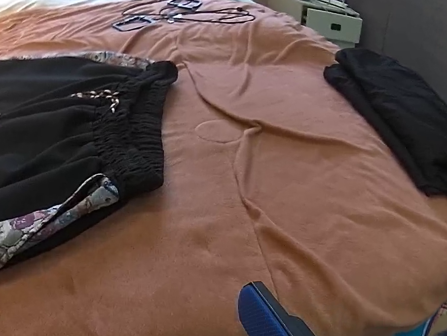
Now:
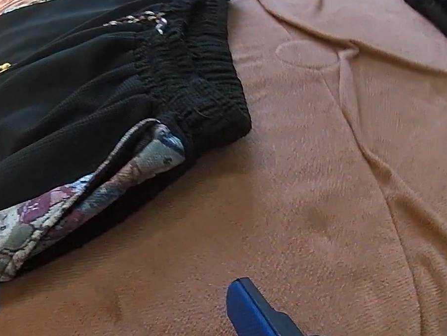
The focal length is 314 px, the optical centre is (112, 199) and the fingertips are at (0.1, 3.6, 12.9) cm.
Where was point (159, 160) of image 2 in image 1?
[102, 198]
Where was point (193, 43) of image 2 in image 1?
[135, 119]
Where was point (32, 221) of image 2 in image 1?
[22, 229]
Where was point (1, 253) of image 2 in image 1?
[0, 247]
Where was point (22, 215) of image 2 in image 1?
[14, 225]
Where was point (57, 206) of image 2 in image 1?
[38, 221]
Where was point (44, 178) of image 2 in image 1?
[27, 204]
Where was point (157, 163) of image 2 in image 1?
[101, 200]
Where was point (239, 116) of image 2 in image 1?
[154, 176]
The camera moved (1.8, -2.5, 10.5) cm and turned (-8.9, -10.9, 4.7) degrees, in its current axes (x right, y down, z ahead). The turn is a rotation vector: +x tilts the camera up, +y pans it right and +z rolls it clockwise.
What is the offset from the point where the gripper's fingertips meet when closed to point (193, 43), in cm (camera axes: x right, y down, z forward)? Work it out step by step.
In image 1: (135, 119)
Lens distortion: too large to triangulate
Depth by eye ≈ 21.1 cm
Right of the camera ≈ 6.1 cm
Down from the camera ≈ -11.9 cm
From the fingertips = (right, down, depth) − fingertips = (6.1, -11.9, 21.1) − (0.1, 3.6, 12.9) = (6.0, -15.5, 8.2) cm
Is that point where the fingertips would close? no
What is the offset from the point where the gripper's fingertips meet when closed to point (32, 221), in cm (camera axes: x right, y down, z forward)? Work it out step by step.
In image 1: (22, 229)
Lens distortion: small
Corrected for the turn = (22, 229) rotated by (8.9, 10.9, -4.7) degrees = (85, 184)
Shift in x = 85 − 32 = 53 px
Pixels from centre = 85 − 112 = -27 px
Depth = (focal length × move right − pixels from centre × move ahead) / shift = (314 × 1.8 − (-27) × 10.5) / 53 = (565.2 − (-283.5)) / 53 = 848.7 / 53 = 16.0 cm
Right of the camera = (x − centre x) × depth / focal length = (32 − 112) × 16.0 / 314 = -4.1 cm
Down from the camera = (y − centre y) × depth / focal length = (221 − 199) × 16.0 / 314 = 1.1 cm
From the fingertips = (right, down, depth) − fingertips = (-4.1, 1.1, 16.0) − (0.1, 3.6, 12.9) = (-4.2, -2.5, 3.1) cm
Is that point where the fingertips would close? no
